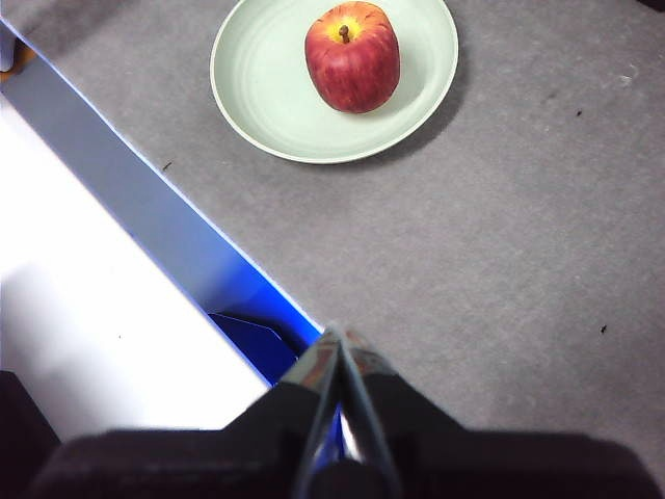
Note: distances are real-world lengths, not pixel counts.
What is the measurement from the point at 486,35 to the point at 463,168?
0.12 m

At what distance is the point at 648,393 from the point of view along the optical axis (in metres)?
0.29

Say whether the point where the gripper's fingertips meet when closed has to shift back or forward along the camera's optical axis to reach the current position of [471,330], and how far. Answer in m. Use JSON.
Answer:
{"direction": "forward", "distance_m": 0.187}

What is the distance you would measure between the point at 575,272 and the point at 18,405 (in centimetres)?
41.4

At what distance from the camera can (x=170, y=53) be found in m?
0.42

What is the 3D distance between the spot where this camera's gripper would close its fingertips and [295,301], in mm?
211

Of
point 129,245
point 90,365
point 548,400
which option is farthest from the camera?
point 129,245

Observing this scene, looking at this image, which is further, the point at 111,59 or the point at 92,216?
the point at 111,59

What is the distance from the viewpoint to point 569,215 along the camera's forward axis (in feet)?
1.10

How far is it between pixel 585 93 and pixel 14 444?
493 millimetres

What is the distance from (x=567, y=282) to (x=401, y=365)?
0.418 ft

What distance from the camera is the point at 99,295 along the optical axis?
0.36 meters

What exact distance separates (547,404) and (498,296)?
7.4 centimetres

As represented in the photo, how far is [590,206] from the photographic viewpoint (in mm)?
337

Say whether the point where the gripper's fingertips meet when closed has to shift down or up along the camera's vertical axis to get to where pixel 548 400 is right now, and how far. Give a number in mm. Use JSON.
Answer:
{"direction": "down", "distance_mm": 72}

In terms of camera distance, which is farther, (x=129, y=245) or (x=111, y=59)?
(x=111, y=59)

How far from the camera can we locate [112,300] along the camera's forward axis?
362mm

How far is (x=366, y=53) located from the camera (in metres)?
0.32

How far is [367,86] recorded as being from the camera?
0.34 metres

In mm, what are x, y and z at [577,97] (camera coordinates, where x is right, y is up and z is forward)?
(183, 117, 365)

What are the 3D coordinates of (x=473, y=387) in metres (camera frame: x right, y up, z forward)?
(0.087, -0.092, 0.309)

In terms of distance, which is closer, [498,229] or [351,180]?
[498,229]

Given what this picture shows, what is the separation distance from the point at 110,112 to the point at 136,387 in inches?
9.26

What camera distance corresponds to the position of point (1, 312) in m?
0.37

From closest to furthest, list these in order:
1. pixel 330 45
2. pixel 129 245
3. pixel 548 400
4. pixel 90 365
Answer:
pixel 548 400, pixel 330 45, pixel 90 365, pixel 129 245

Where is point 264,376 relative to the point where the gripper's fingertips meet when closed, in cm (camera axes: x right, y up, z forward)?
(-5.5, -6.7, 20.5)

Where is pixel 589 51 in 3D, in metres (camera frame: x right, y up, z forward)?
(0.199, 0.157, 0.376)
